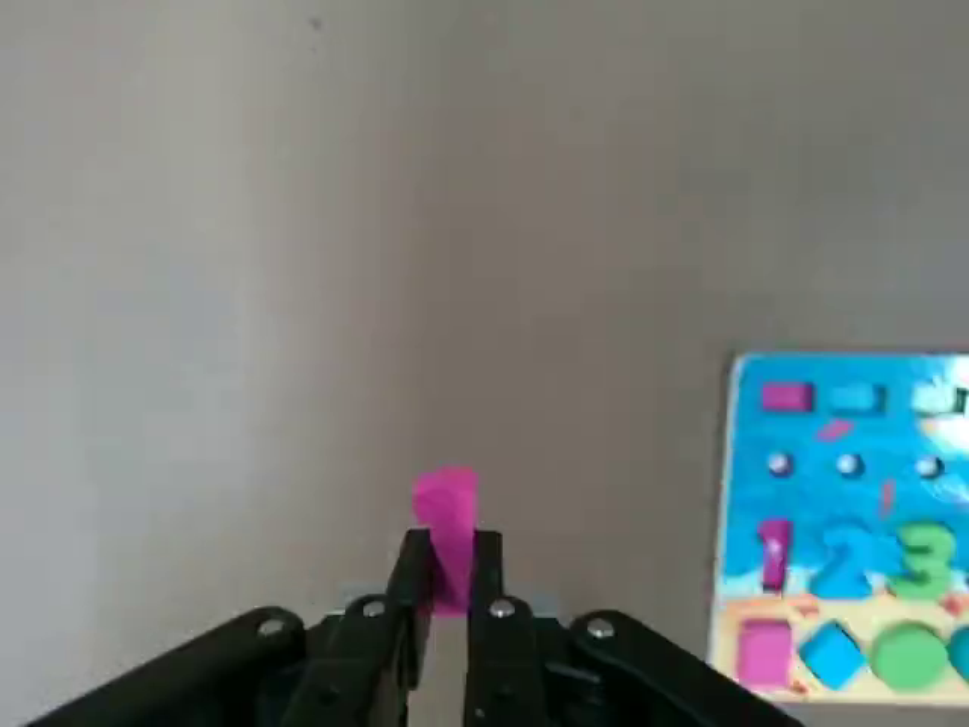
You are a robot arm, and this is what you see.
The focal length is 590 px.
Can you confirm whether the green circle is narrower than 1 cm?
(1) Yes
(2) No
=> 2
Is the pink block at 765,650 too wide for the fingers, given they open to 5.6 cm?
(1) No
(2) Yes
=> 1
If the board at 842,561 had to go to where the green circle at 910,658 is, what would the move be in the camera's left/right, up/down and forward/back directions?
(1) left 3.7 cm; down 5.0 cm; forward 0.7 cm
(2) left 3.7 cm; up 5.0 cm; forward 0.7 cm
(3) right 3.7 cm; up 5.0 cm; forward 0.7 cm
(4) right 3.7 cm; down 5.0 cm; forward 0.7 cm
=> 4
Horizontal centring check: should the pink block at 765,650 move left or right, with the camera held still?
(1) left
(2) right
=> 1
